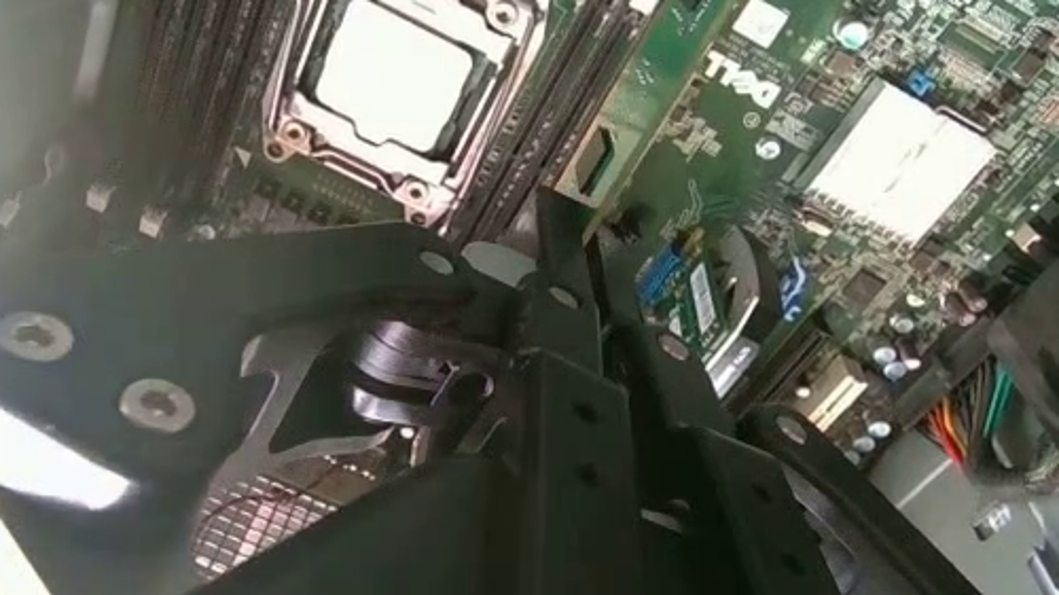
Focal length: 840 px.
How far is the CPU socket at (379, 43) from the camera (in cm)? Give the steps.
Real size ≈ 7.7 cm
Opposite edges: (296, 6), (514, 104)
Apparent size = sqrt((514 - 296)^2 + (104 - 6)^2) = 239 px
Depth = focal length * real size / apparent size = 840 * 7.7 / 239 = 27.1 cm
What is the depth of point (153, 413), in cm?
7.4
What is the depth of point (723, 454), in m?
0.100
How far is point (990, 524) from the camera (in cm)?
27.9
